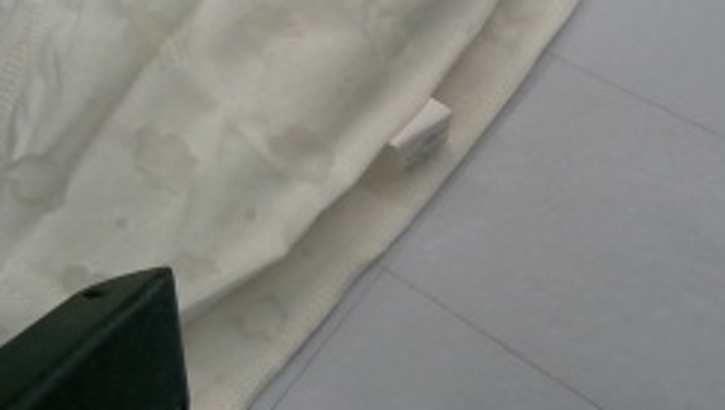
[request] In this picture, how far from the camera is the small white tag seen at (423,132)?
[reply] I'd estimate 17.9 cm.
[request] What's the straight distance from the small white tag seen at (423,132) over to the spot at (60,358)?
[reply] Approximately 12.5 cm.
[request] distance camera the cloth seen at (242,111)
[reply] It's about 17.4 cm away.
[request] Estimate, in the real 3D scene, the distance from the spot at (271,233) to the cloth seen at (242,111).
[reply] Around 3.3 cm, point to point.
